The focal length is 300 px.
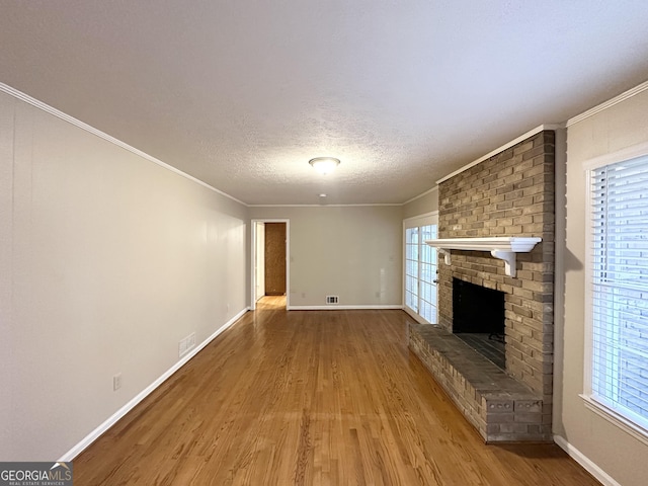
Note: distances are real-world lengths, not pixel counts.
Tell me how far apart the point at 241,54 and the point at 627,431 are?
2.85 metres

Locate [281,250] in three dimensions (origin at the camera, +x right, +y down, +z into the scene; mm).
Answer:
(-1229, 222, 8766)

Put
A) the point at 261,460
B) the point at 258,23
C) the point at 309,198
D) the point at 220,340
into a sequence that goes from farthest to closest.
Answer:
1. the point at 309,198
2. the point at 220,340
3. the point at 261,460
4. the point at 258,23

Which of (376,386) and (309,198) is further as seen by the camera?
(309,198)

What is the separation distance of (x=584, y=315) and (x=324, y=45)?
230 centimetres

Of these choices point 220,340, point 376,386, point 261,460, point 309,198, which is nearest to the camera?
point 261,460

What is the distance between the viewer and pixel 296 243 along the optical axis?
21.6ft

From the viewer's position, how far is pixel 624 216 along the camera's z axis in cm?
179

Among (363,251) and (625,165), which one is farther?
(363,251)

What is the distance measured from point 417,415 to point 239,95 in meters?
2.79

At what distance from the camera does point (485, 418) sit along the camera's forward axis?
2.23 metres

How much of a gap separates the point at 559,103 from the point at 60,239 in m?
3.28

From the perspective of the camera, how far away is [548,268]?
2.21 metres

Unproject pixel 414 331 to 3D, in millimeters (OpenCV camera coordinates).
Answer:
(1193, 1166, 3943)

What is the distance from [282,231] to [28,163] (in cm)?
708

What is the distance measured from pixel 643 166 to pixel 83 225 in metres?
3.57

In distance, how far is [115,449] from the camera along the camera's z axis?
2162mm

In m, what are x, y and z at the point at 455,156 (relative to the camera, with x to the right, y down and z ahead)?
(1.29, -0.85, 2.95)

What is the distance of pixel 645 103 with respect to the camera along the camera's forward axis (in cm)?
163

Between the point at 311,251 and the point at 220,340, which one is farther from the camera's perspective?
the point at 311,251

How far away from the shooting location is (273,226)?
28.9 ft

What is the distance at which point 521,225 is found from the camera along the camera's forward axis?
2422mm

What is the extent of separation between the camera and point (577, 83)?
1595 mm
